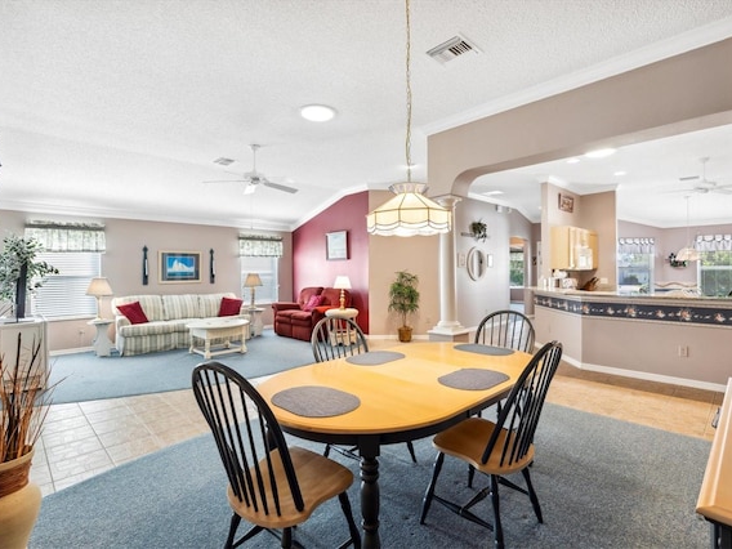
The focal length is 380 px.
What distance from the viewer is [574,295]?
4793 millimetres

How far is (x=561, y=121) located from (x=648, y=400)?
108 inches

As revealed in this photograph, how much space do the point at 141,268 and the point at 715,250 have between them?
43.9ft

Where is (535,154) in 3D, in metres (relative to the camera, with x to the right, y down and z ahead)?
(1.41, -1.00, 3.13)

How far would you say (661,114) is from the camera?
99.0 inches

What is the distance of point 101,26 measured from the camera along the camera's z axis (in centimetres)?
234

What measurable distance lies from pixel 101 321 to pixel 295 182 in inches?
146

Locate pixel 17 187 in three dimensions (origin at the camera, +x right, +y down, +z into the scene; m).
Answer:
(-4.94, -1.23, 5.52)

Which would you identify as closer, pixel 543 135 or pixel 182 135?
pixel 543 135

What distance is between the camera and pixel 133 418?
135 inches

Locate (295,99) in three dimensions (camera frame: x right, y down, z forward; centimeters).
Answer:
(-60, -151, 331)

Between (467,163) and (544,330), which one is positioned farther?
(544,330)

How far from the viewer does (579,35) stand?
2.39 m

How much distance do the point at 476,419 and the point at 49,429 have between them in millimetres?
3437

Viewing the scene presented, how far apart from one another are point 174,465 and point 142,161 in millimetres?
4347

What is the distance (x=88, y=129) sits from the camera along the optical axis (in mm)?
4003

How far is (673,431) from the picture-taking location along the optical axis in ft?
9.54

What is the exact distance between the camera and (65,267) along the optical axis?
633 cm

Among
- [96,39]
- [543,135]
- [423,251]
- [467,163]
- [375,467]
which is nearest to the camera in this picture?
[375,467]

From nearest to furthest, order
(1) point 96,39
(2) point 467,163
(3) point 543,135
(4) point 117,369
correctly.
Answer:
(1) point 96,39 < (3) point 543,135 < (2) point 467,163 < (4) point 117,369

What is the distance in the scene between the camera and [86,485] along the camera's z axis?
92.5 inches

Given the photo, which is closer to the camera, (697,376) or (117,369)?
(697,376)

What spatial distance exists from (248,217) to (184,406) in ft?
16.9
